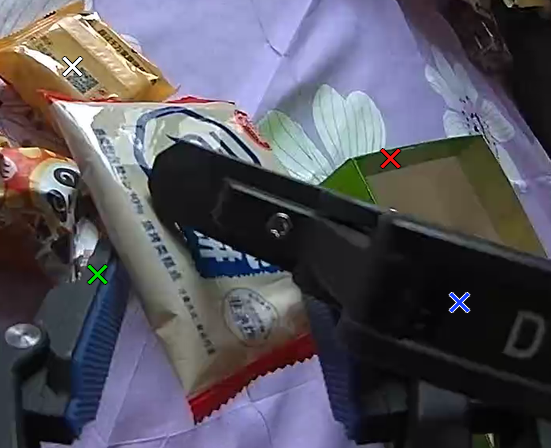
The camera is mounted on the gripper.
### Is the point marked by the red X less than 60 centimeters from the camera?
Yes

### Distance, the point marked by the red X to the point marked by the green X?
~23.0 centimeters

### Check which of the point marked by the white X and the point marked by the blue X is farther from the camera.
The point marked by the white X

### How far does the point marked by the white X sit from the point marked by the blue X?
~22.8 centimeters

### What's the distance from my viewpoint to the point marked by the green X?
~9.3 centimeters

